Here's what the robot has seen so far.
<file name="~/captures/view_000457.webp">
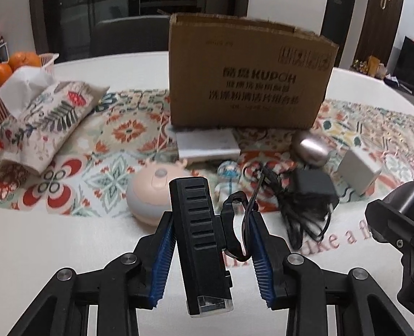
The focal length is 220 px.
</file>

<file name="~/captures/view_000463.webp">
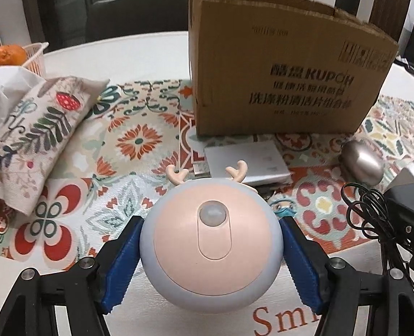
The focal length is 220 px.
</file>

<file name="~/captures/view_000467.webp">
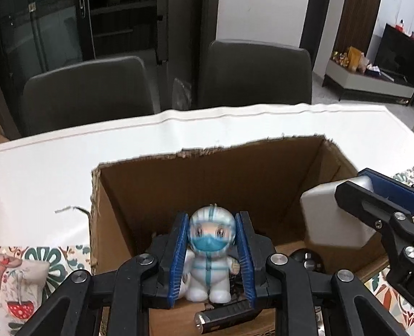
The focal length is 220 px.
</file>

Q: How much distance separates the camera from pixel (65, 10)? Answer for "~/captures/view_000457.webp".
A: 1.058 m.
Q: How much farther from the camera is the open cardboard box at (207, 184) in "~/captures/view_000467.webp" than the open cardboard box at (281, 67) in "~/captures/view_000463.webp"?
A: 0.036 m.
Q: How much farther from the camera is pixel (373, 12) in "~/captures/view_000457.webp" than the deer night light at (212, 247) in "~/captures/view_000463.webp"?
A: 1.501 m.
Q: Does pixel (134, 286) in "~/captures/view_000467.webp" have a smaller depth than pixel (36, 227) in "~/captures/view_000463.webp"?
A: Yes.
